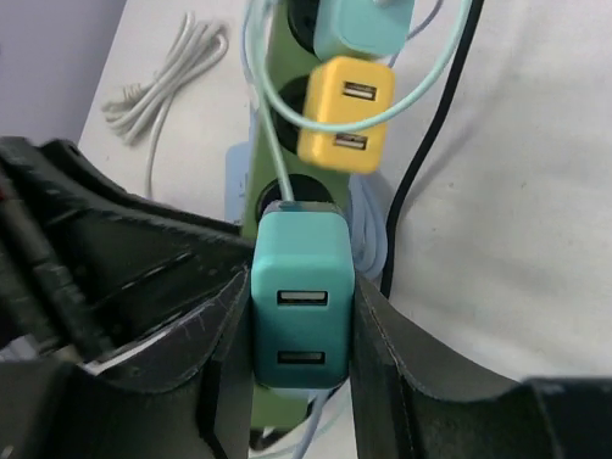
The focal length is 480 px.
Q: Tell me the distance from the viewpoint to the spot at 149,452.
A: 5.7 centimeters.
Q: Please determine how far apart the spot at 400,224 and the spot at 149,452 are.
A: 28.4 centimeters.
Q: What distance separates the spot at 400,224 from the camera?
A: 32.7 centimeters.
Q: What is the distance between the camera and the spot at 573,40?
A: 28.2 centimeters.
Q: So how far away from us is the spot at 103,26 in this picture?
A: 63.7 centimeters.
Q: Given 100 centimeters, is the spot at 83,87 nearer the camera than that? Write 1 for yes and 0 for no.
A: 1
